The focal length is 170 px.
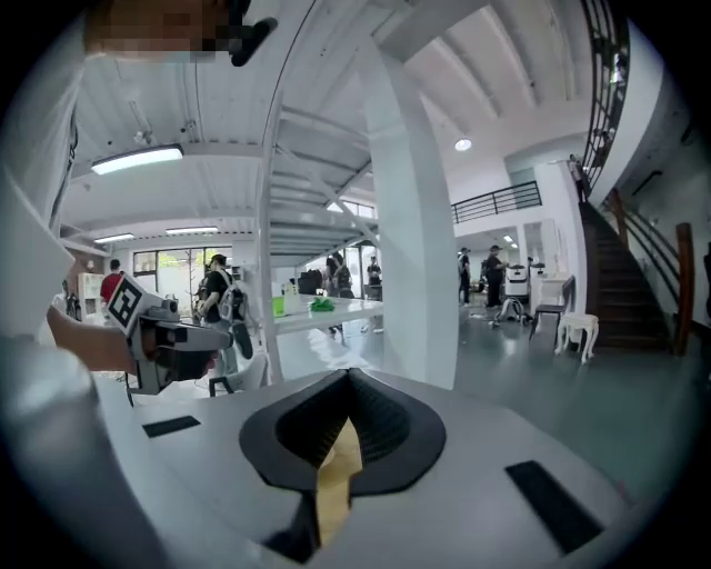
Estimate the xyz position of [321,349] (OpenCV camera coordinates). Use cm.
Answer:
(-25.5, 52.7, 130.5)

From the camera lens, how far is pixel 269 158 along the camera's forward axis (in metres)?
0.47

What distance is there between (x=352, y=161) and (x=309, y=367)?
135.6 cm

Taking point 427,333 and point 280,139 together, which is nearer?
point 427,333

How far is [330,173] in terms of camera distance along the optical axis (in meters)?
1.01

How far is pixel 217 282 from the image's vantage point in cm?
154.1

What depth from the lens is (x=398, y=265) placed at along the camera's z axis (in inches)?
24.49

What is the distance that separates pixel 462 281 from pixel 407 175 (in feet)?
14.75

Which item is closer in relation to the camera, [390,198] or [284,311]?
[390,198]

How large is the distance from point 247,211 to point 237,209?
223mm

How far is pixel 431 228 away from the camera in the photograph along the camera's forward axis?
1.789 ft

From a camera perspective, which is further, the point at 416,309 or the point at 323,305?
the point at 323,305

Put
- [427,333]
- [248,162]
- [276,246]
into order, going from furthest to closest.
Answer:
1. [248,162]
2. [276,246]
3. [427,333]

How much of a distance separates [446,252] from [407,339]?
14.46 inches

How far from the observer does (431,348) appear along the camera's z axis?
21.60 inches

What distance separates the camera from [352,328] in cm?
319.5

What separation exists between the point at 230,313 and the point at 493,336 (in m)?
3.47

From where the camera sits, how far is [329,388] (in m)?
0.09

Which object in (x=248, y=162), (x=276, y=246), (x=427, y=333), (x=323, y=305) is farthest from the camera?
(x=248, y=162)

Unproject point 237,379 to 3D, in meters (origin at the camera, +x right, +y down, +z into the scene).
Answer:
(-0.743, 0.608, 0.868)

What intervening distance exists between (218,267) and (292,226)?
1.49m

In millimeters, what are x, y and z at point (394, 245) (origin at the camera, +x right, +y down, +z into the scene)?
(163, -155, 630)

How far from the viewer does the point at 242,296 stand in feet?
5.78
